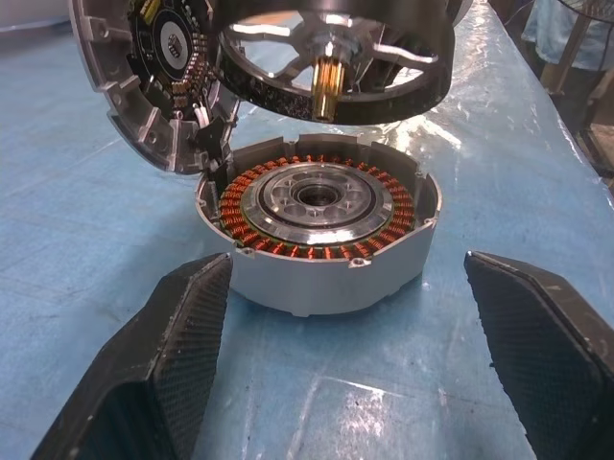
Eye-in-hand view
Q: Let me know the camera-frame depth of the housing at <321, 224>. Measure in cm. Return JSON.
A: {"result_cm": 13.7}
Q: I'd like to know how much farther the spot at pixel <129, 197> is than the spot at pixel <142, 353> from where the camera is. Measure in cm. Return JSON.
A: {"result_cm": 13.7}
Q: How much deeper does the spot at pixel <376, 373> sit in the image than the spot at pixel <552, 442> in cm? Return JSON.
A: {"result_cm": 5.4}
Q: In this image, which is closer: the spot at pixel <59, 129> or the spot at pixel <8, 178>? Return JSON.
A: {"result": "spot at pixel <8, 178>"}
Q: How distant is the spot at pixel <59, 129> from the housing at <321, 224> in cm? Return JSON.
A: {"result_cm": 23.1}
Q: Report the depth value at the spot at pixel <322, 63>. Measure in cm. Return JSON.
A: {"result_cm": 11.0}
